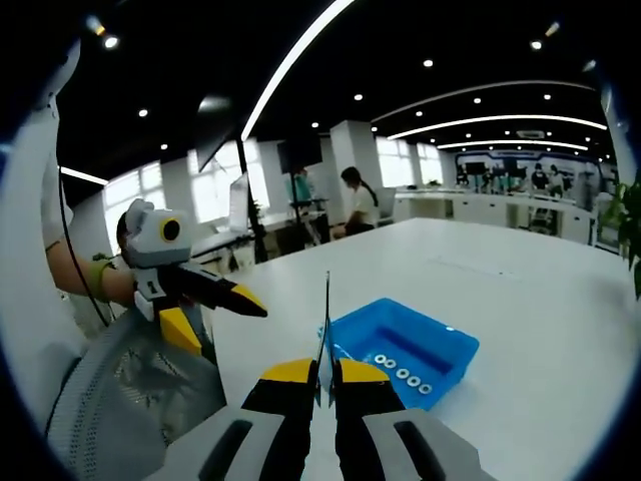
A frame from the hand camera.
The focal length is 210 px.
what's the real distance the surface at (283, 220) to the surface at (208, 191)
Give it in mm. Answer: Best guess: 2576 mm.
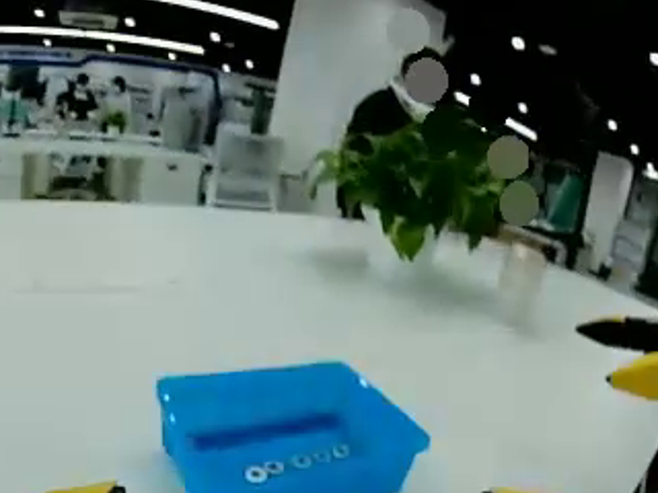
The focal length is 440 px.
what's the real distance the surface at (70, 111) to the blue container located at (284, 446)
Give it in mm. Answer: Best guess: 5244 mm.
